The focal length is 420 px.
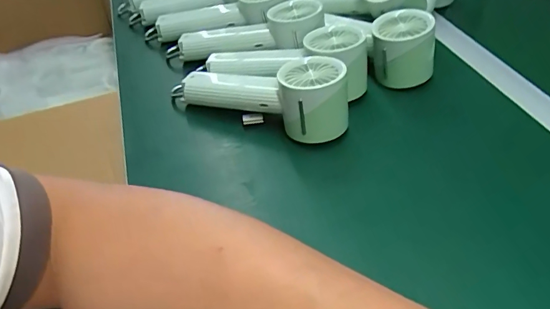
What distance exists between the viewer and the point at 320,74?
38.0 cm

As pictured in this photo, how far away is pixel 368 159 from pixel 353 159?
17 mm

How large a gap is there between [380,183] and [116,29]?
424 mm

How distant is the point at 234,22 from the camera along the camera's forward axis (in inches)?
19.83

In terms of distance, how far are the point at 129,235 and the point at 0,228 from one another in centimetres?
6.6

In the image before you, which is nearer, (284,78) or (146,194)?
(146,194)

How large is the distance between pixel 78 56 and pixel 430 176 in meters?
0.707

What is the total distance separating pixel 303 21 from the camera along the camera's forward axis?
445 mm

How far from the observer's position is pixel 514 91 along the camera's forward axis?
1.362 ft

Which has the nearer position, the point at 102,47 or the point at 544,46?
the point at 102,47

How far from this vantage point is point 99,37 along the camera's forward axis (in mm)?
834

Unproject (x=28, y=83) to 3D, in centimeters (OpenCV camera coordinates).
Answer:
(-44.2, -12.7, 74.8)

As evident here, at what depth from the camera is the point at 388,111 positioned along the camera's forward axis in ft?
1.441

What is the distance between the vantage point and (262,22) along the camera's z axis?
18.85 inches

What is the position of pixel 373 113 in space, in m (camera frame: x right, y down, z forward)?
(0.102, -0.043, 0.429)

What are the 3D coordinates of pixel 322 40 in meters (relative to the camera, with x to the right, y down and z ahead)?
(0.048, -0.116, 0.424)

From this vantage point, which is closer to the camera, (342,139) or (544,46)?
(342,139)

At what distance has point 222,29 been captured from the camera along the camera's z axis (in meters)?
0.506

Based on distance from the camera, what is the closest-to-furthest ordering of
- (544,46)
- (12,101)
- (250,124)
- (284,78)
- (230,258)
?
1. (230,258)
2. (284,78)
3. (250,124)
4. (12,101)
5. (544,46)

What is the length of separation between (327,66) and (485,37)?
786 mm

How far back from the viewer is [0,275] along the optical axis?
8.71 inches

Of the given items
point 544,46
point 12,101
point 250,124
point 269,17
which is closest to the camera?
point 250,124

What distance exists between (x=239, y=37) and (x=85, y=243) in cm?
31.0
